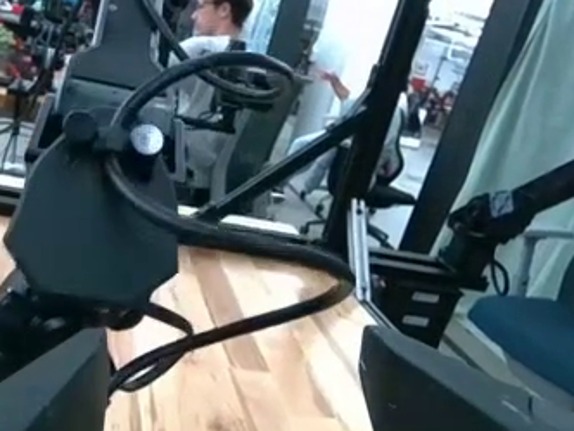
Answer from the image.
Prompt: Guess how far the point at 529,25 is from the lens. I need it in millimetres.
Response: 2968 mm

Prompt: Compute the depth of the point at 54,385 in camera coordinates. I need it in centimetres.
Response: 7.4 cm

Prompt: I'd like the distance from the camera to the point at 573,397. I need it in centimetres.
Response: 164.1 cm

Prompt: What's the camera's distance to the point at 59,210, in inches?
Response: 7.9 in

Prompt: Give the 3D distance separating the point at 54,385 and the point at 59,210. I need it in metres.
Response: 0.140 m

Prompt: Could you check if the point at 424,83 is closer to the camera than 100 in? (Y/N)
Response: N

